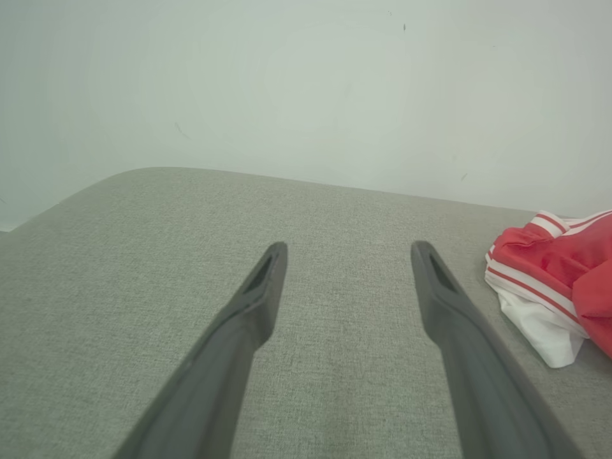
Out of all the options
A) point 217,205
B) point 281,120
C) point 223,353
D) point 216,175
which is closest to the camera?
point 223,353

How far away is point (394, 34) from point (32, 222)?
23.38 inches

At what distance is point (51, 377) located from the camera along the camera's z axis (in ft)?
0.657

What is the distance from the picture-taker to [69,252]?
309 millimetres

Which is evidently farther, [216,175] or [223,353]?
[216,175]

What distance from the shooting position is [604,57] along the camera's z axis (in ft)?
1.606

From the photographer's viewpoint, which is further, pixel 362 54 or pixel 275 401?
pixel 362 54

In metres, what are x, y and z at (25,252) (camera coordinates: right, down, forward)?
(-0.264, 0.022, 0.312)

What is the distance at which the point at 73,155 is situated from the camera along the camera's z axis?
0.713 m

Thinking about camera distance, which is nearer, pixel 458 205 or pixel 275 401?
pixel 275 401

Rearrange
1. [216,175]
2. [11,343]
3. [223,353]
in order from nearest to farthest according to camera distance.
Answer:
[223,353], [11,343], [216,175]

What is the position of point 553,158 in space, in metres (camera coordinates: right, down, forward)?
(0.519, -0.152, 0.579)

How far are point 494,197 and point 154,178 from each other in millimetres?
656

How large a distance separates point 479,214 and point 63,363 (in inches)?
18.96

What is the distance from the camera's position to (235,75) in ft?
1.967

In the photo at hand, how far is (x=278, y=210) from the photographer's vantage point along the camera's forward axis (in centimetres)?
38.5

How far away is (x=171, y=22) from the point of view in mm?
575

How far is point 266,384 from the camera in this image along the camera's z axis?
0.643 feet

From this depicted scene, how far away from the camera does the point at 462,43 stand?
521 millimetres

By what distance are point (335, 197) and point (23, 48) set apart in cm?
67.7

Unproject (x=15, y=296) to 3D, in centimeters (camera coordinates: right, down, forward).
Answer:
(-23.0, 5.4, 26.0)

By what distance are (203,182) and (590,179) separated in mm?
775

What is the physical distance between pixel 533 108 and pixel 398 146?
0.271 m
